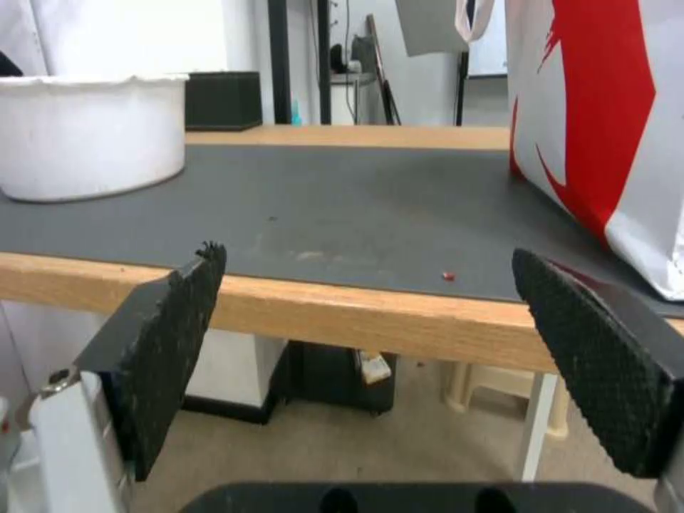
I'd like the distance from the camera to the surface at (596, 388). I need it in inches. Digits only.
3.4
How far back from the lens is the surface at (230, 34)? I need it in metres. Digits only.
0.916
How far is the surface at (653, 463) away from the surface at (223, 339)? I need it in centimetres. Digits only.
118.9
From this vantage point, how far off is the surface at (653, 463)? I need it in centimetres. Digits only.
7.3
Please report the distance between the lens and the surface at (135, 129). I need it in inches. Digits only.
15.3
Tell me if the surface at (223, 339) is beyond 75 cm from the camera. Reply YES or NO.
YES
